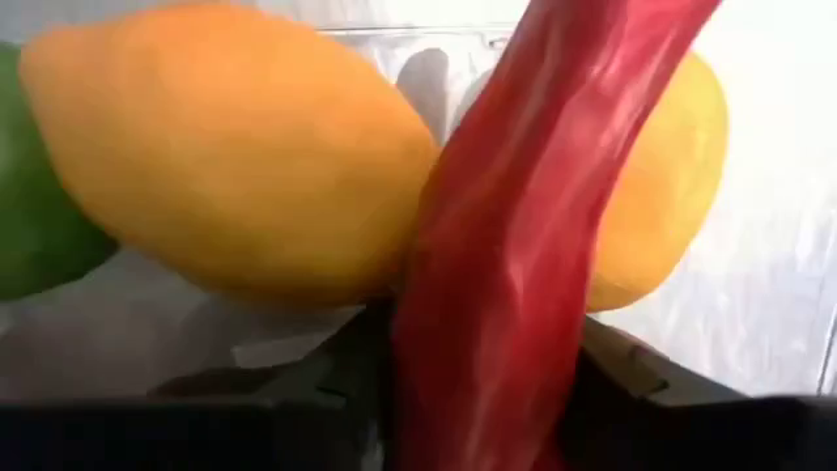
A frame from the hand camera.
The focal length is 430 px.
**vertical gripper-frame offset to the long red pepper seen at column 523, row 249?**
Up by 0.031 meters.

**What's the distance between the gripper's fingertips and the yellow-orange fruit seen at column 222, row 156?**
Around 0.067 meters.

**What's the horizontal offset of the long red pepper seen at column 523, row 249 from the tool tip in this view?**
Right by 0.005 meters.

